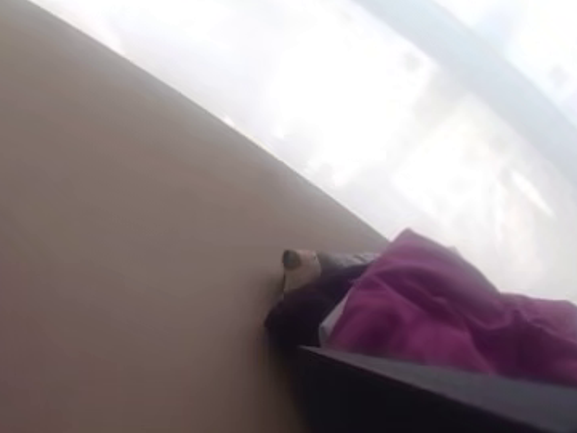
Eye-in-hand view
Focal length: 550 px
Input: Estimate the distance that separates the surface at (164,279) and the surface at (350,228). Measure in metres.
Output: Roughly 0.246 m.
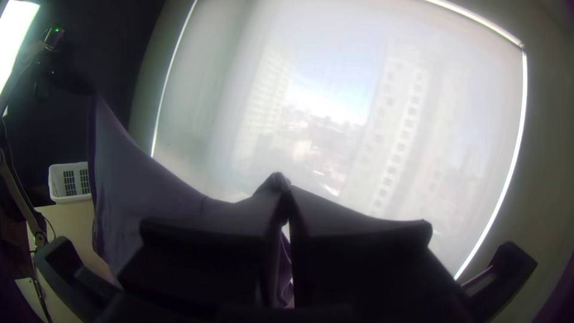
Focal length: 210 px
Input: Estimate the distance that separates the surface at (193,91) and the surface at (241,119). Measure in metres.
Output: Roughly 0.397 m.
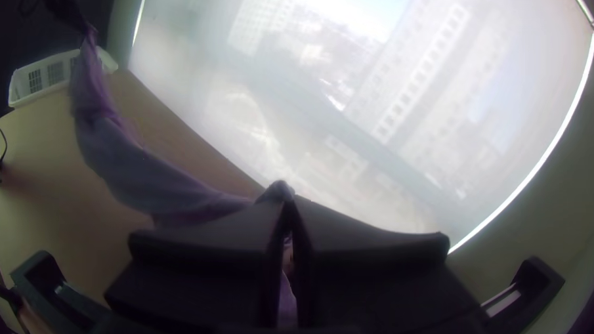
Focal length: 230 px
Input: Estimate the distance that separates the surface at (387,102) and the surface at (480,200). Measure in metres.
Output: Roughly 0.481 m.
